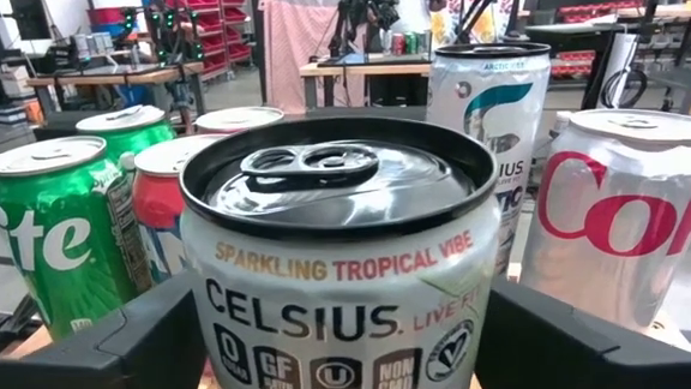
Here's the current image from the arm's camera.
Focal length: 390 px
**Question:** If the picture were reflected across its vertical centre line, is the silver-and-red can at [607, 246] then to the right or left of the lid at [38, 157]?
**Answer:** Left

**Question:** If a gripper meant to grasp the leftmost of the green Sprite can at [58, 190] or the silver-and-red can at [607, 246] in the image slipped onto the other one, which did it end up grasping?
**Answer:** The silver-and-red can

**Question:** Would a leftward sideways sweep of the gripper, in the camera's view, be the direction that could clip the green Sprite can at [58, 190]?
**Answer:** Yes

